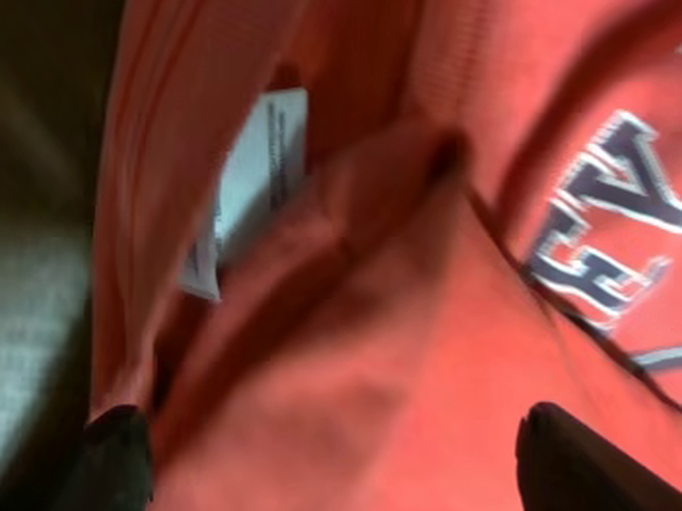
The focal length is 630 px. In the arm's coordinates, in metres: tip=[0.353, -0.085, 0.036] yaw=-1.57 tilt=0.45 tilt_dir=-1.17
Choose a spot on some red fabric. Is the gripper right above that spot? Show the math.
Red fabric: pixel (618, 55)
Going straight down, the gripper lands at: (259, 336)
Error right in the picture ≈ 0.084 m
Error up in the picture ≈ 0.054 m
Picture right, in the arm's axes = (cos(yaw), sin(yaw)) = (cos(-1.57), sin(-1.57)) = (0.001, -1.000)
Picture up, in the arm's axes = (-sin(yaw), cos(yaw)) = (1.000, 0.001)
Move = error right × picture right + error up × picture up = 0.084 × (0.001, -1.000) + 0.054 × (1.000, 0.001) = (0.054, -0.084) m
Target = tip + move = (0.353, -0.085) + (0.054, -0.084) = (0.407, -0.169) m
Length of the move = √(0.054² + (-0.084)²) = 0.100 m
Lined up (within 0.02 m)? 0.100 ≥ 0.02, so no
